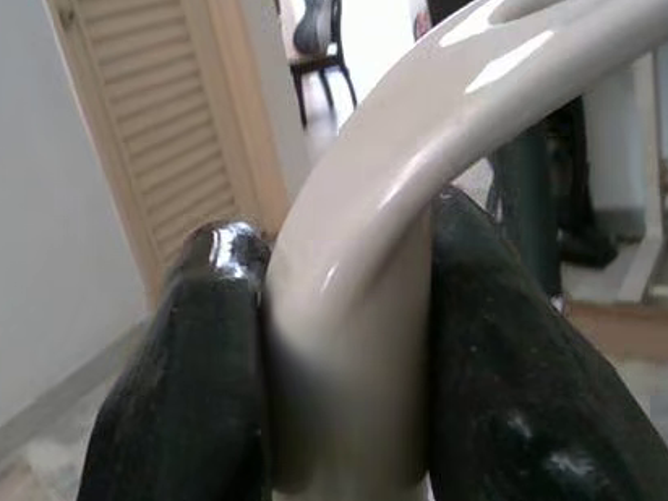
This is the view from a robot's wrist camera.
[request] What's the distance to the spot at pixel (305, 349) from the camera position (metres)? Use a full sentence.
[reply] In this image, the depth of the spot at pixel (305, 349) is roughly 0.068 metres.
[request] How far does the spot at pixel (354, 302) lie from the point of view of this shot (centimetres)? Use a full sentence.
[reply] The estimated depth of the spot at pixel (354, 302) from the camera is 6.5 centimetres.
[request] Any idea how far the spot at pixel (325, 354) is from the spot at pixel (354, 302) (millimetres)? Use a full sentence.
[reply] The Euclidean distance from the spot at pixel (325, 354) to the spot at pixel (354, 302) measures 7 millimetres.
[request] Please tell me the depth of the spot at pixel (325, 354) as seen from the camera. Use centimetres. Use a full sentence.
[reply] In camera coordinates, the spot at pixel (325, 354) has a depth of 6.8 centimetres.
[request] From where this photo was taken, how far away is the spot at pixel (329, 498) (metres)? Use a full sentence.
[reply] In this image, the depth of the spot at pixel (329, 498) is roughly 0.078 metres.
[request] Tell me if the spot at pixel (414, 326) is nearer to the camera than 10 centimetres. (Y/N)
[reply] Y
